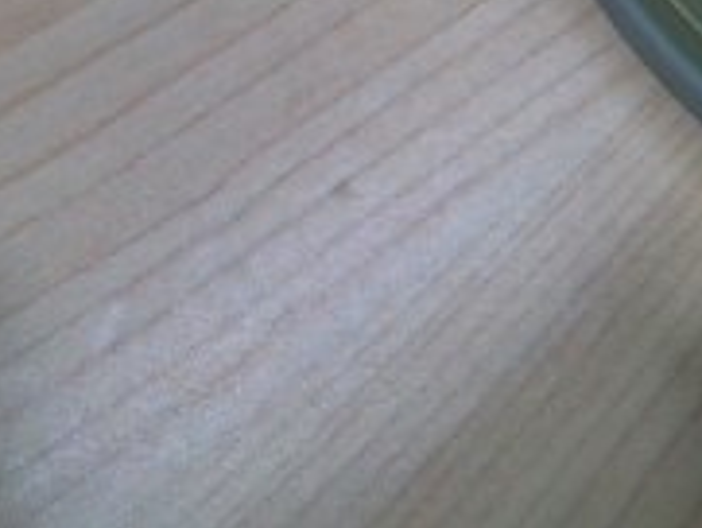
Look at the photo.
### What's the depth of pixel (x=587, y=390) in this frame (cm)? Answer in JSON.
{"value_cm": 10.3}

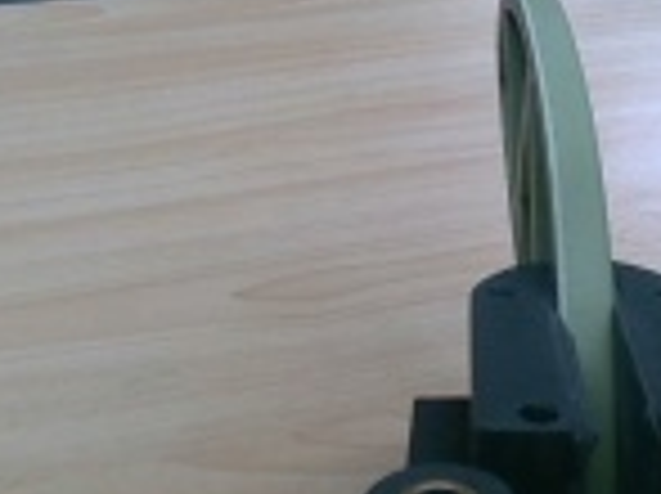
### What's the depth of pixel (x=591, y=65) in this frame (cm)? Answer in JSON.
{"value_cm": 38.9}

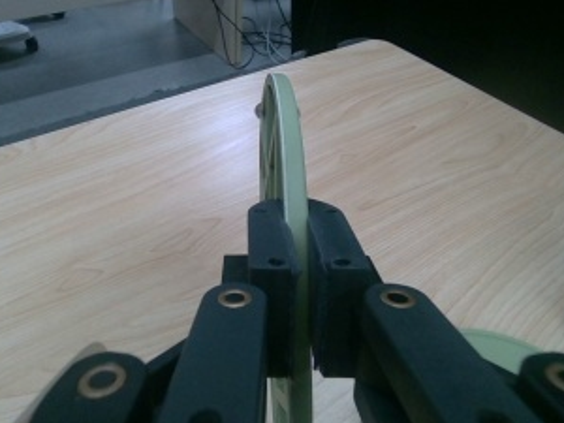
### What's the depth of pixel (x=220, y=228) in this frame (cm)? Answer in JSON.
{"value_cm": 32.5}

